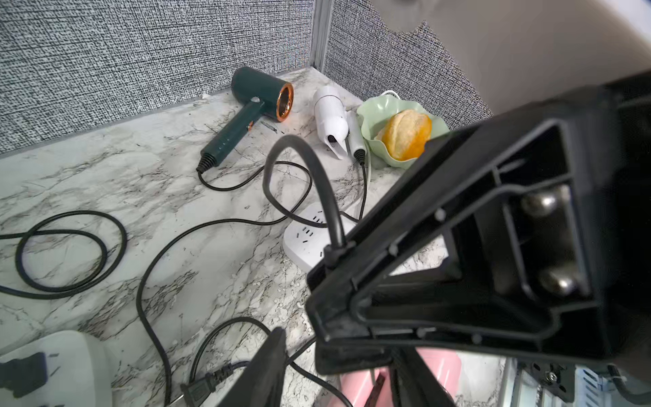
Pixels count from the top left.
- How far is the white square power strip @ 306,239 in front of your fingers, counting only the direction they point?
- 7.9 inches.
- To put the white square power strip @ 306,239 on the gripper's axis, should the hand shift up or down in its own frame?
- Down.
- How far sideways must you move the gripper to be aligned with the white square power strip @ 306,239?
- Left 1.4 inches.
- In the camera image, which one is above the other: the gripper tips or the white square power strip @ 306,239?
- The white square power strip @ 306,239.
